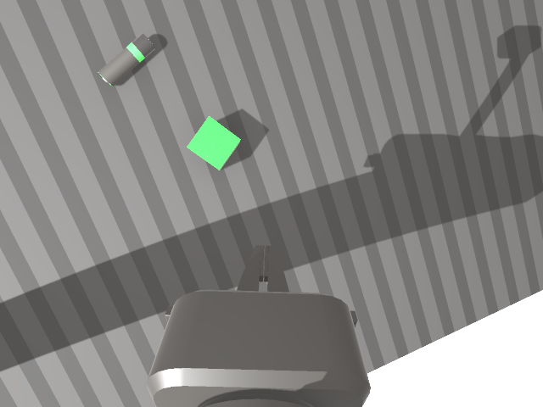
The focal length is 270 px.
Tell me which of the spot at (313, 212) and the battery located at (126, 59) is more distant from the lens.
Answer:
the spot at (313, 212)
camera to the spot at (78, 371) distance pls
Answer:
approx. 33.3cm
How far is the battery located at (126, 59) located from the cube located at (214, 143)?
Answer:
approx. 13.1cm
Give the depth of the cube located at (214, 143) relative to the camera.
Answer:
approx. 29.3cm
